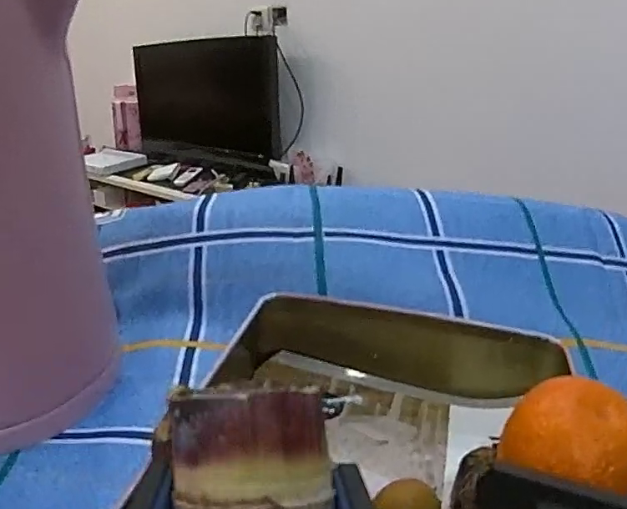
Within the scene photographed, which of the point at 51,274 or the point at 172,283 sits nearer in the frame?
the point at 51,274

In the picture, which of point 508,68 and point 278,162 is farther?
point 278,162

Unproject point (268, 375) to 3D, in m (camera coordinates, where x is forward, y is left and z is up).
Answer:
(0.247, 0.022, -0.060)

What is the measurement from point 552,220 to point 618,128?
1058 millimetres

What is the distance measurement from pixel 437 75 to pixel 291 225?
1268 mm

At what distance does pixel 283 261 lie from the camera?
0.31 m

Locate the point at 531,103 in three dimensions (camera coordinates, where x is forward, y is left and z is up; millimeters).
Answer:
(1276, -599, 432)

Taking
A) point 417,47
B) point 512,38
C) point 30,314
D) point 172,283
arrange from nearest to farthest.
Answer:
point 30,314 → point 172,283 → point 512,38 → point 417,47

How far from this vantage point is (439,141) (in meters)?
1.48

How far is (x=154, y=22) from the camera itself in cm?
205.6

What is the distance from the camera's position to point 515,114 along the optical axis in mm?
1314

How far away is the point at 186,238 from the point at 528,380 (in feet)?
0.73

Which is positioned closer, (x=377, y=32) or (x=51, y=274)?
(x=51, y=274)

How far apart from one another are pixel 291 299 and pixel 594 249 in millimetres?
242

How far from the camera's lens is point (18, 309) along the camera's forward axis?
0.19 meters

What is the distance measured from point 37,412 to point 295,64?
167.8 centimetres

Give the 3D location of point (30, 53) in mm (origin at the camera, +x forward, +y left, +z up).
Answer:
(170, 107, 85)

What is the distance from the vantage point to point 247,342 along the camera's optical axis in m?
0.22

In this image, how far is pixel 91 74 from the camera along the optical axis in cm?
246.0

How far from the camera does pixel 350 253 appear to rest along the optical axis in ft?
1.03

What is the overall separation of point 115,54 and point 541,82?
196.1 cm

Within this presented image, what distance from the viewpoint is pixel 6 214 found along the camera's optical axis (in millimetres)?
177

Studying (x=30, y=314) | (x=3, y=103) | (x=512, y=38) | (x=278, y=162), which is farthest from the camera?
(x=278, y=162)
